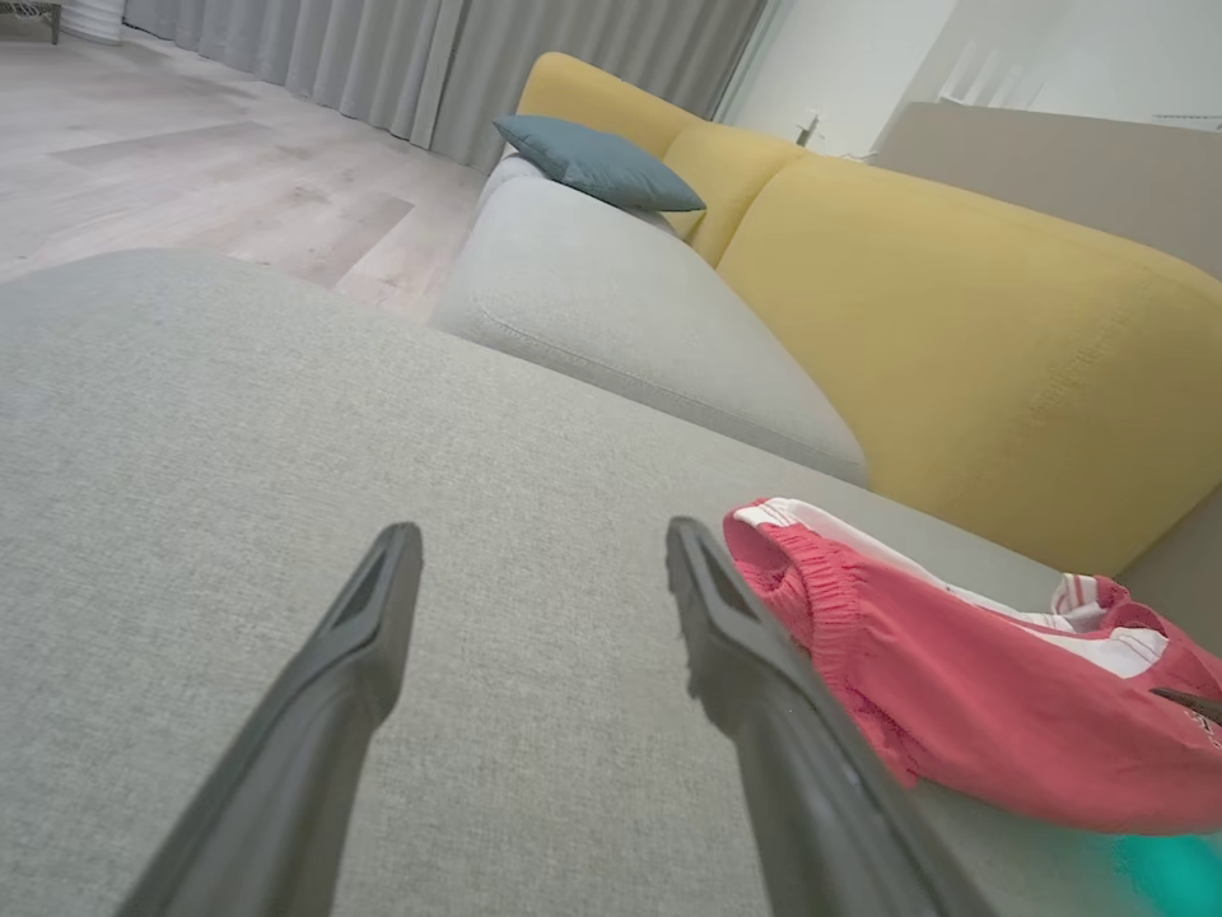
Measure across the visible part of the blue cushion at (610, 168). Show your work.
Actual size ≈ 65.7 cm
Edge pixels: (495, 120), (704, 207)
Size in the image = √((704 - 495)² + (207 - 120)²) = 226 px
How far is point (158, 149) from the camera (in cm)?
171.8
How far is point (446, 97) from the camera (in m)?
3.371
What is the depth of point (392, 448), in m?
0.307
